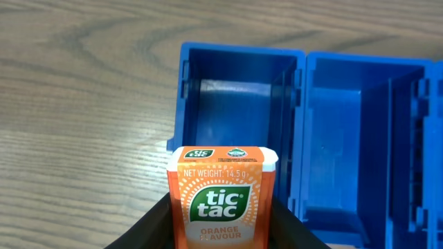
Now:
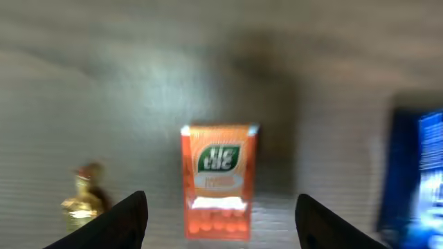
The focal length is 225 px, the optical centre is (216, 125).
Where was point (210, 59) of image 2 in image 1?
out of view
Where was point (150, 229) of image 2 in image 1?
out of view
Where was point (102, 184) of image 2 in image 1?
out of view
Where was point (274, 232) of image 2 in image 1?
out of view
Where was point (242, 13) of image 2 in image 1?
out of view
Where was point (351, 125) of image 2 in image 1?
out of view
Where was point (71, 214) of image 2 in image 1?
out of view
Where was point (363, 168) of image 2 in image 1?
out of view
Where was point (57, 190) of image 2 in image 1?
out of view
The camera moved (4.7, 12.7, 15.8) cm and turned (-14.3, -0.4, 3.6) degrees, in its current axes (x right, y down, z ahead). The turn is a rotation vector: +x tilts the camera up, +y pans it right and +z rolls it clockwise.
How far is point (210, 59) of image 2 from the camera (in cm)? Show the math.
Same point in image 1: out of view, so can't triangulate
Depth by eye ≈ 11.2 cm
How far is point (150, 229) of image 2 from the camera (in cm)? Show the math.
Same point in image 1: out of view, so can't triangulate
Depth by eye ≈ 13.0 cm
